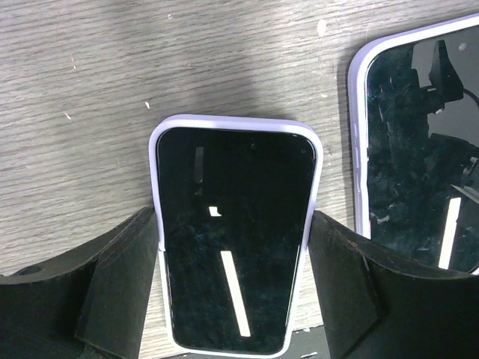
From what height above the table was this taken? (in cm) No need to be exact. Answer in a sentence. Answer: It's 13 centimeters up.
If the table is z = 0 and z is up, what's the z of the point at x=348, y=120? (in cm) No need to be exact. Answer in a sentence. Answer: Its height is 0 centimeters.
